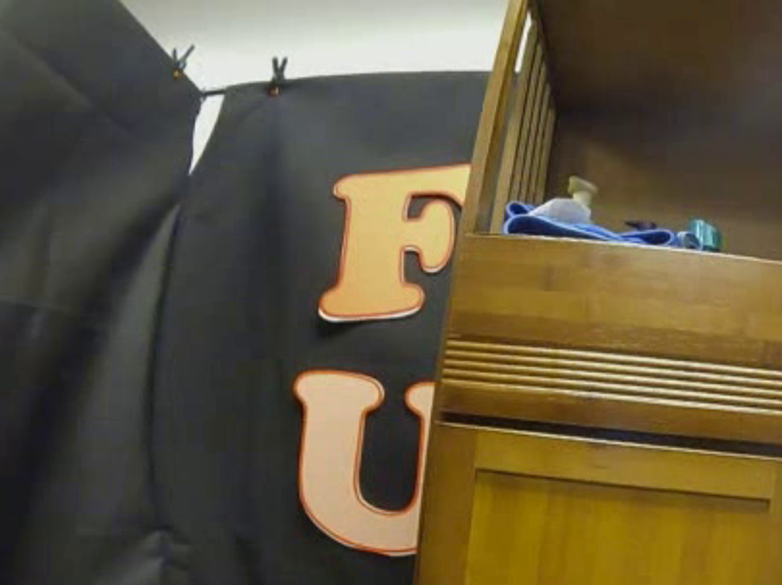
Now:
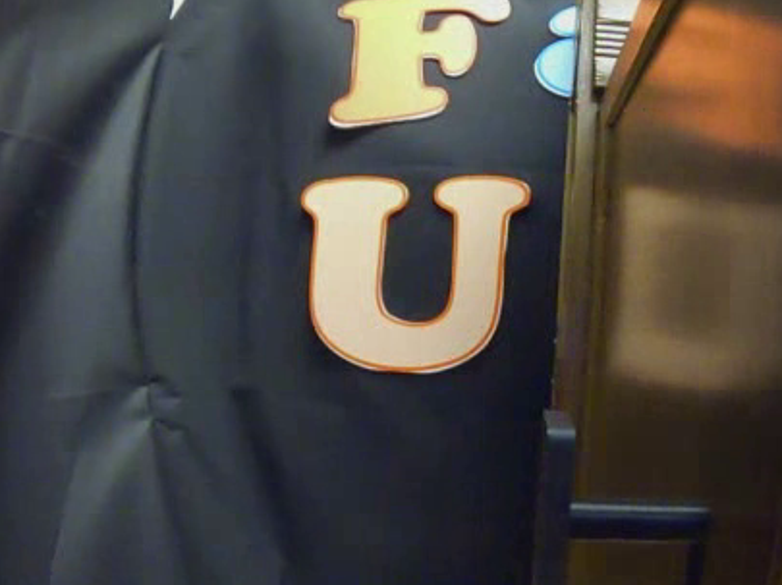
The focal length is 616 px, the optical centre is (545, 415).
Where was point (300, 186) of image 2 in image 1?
[294, 372]
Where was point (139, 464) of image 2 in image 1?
out of view
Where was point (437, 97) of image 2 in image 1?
[414, 295]
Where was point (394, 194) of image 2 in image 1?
[372, 392]
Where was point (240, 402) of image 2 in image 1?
[240, 550]
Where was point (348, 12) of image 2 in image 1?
[342, 190]
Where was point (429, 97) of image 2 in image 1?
[407, 295]
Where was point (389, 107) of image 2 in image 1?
[370, 303]
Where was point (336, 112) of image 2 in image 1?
[325, 305]
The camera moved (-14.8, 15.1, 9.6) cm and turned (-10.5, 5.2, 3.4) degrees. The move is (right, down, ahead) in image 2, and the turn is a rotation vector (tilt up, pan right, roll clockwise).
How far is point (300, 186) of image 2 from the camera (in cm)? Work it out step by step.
In image 1: (294, 372)
Lens distortion: too large to triangulate
Depth ≈ 80.6 cm
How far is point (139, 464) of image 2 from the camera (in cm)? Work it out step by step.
In image 1: out of view, so can't triangulate
Depth ≈ 74.4 cm
